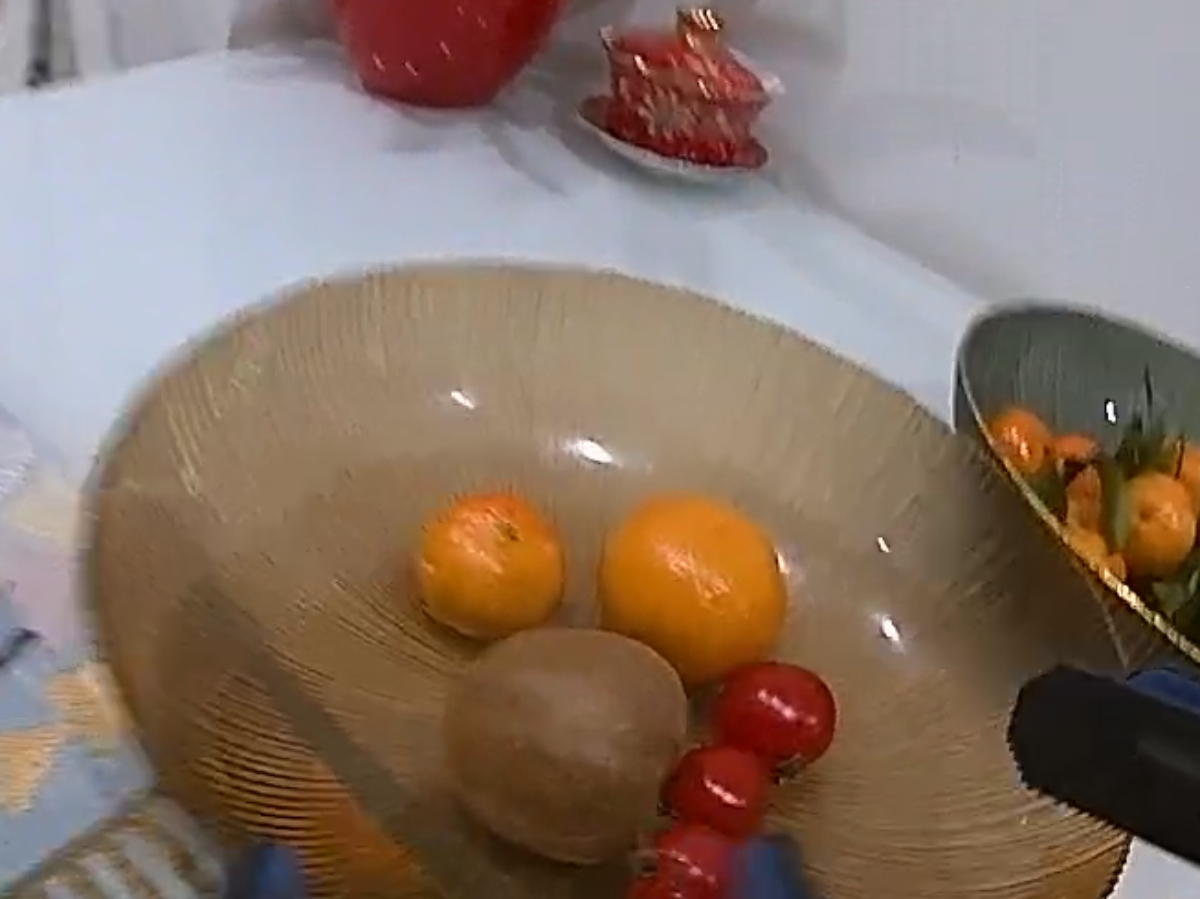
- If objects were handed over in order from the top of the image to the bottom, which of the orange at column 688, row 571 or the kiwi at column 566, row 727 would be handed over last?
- the kiwi
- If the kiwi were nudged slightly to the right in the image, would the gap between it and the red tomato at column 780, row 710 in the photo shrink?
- yes
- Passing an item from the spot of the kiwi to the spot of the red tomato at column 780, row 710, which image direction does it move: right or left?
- right
